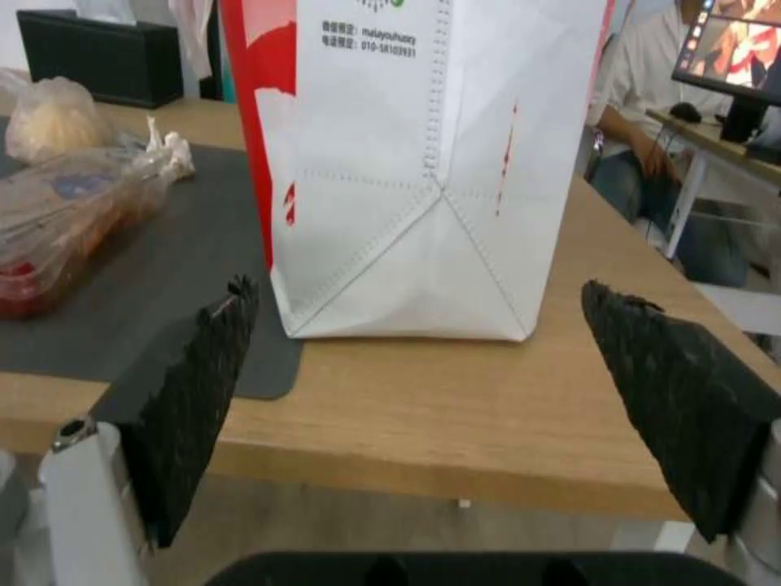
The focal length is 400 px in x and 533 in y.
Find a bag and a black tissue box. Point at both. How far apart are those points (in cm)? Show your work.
Bag: pixel (413, 127), depth ≈ 25.5 cm
Black tissue box: pixel (128, 66), depth ≈ 66.4 cm
Difference in the image plane ≈ 50.5 cm
Depth difference = 66.4 - 25.5 = 40.9 cm
Distance = sqrt(difference in the image plane^2 + depth difference^2) = sqrt(50.5^2 + 40.9^2) = 65.0 cm
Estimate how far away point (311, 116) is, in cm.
25.2
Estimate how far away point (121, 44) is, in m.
0.649
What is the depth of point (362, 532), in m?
1.119
